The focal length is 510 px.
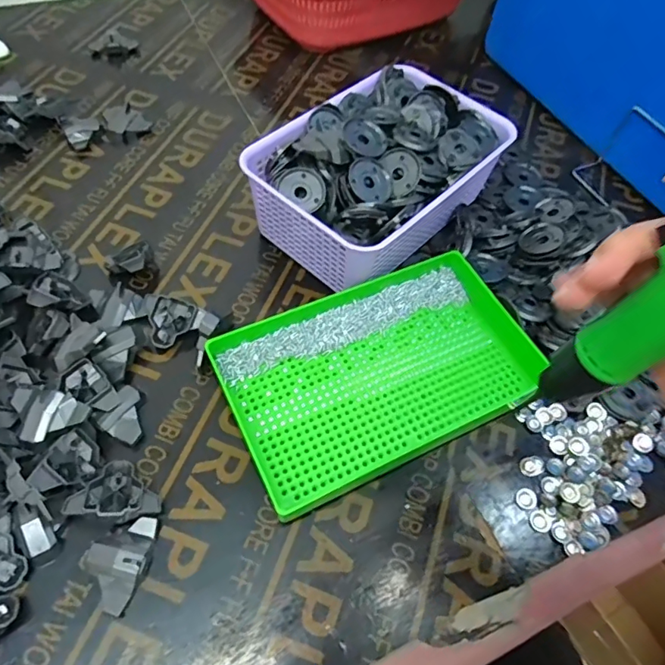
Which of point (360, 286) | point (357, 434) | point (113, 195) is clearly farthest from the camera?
point (113, 195)

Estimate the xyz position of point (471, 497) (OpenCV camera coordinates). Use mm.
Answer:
(106, 126, 390)

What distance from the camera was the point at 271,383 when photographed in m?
0.416

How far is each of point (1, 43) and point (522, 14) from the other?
0.646 meters

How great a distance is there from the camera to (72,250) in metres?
0.486

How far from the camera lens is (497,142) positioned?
50.0cm

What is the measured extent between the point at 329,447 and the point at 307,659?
0.451ft

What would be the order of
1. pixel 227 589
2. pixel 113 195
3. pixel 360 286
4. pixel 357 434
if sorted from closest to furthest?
pixel 227 589 → pixel 357 434 → pixel 360 286 → pixel 113 195

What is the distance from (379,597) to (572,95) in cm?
59.2

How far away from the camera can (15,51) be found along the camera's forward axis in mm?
648

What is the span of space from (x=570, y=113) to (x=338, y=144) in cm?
35.4

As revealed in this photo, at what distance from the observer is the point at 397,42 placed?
0.730 m

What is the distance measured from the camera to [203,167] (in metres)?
0.565

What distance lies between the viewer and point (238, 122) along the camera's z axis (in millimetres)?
610

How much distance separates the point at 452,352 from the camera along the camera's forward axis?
44.6cm

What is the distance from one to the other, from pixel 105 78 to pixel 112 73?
14mm

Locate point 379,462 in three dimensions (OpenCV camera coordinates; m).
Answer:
(0.035, 0.098, 0.387)

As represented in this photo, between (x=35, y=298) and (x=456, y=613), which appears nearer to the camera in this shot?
(x=456, y=613)

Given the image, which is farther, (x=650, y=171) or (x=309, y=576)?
(x=650, y=171)

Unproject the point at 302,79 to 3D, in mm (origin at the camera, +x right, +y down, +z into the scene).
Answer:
(-40, -342, 690)

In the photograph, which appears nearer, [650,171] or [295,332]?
[295,332]

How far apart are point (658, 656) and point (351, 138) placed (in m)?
1.149

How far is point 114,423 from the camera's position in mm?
388
